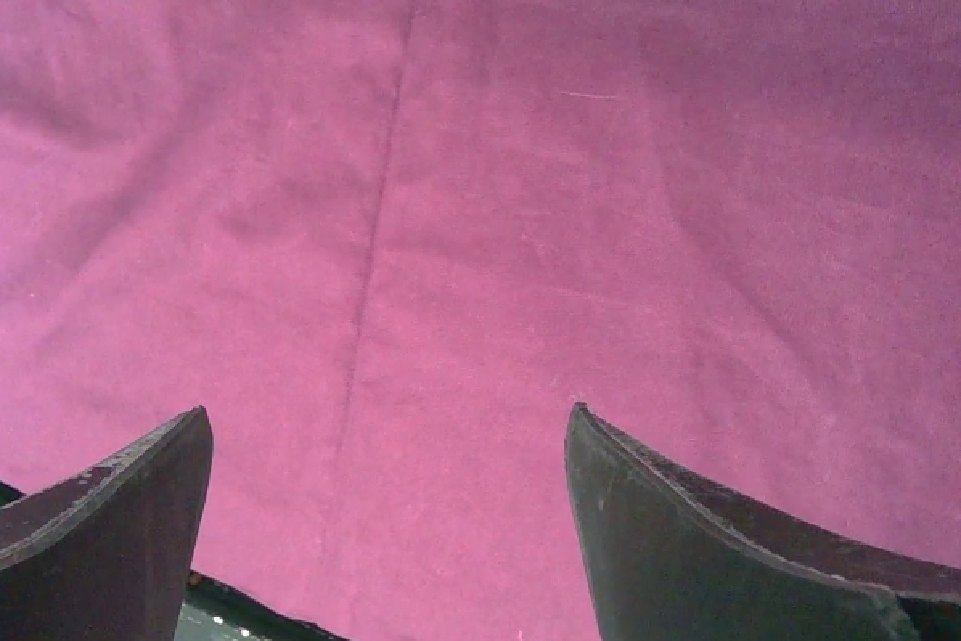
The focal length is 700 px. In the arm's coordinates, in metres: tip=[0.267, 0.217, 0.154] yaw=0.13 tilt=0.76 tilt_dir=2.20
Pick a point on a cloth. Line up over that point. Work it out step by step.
Cloth: pixel (384, 203)
Where the gripper would land: (536, 311)
Error right in the image ≈ -0.065 m
Error up in the image ≈ 0.041 m
Image right, in the arm's axes = (cos(yaw), sin(yaw)) = (cos(0.13), sin(0.13)) = (0.992, 0.130)
Image up, in the arm's axes = (-sin(yaw), cos(yaw)) = (-0.130, 0.992)
Move = error right × image right + error up × image up = -0.065 × (0.992, 0.130) + 0.041 × (-0.130, 0.992) = (-0.070, 0.032) m
Target = tip + move = (0.267, 0.217) + (-0.070, 0.032) = (0.197, 0.249) m
Distance to move = √((-0.070)² + 0.032²) = 0.077 m
Lined up to begin with (within 0.02 m)? 0.077 ≥ 0.02, so no
